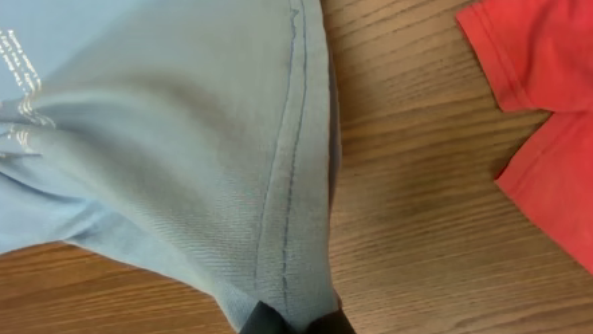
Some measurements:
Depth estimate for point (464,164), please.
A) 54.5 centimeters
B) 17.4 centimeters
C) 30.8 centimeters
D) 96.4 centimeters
C
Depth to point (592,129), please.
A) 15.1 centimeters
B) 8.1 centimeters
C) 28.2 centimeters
C
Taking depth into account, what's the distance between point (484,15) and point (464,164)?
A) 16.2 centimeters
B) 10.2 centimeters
B
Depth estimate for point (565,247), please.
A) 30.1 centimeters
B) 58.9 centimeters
A
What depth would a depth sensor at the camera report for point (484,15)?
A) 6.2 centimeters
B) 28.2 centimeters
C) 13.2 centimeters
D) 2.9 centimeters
B
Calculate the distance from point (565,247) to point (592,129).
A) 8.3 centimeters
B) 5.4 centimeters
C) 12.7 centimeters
A
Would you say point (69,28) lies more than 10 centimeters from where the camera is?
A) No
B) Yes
B
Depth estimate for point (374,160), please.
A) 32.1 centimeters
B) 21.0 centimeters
A
